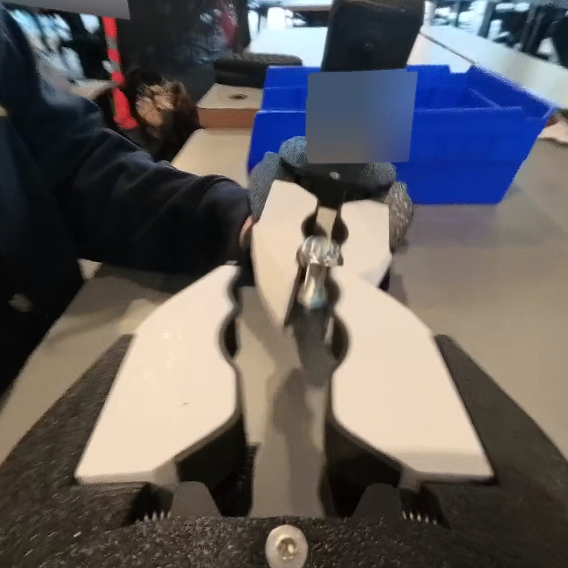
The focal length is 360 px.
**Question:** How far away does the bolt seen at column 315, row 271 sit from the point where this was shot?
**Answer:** roughly 148mm

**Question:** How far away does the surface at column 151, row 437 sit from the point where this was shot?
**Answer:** roughly 66mm

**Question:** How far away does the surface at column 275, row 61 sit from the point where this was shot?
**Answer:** roughly 728mm

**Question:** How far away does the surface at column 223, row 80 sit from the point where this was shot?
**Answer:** roughly 772mm

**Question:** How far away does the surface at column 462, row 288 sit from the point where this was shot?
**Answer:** roughly 301mm

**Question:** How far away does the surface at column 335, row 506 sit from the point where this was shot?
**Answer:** roughly 175mm

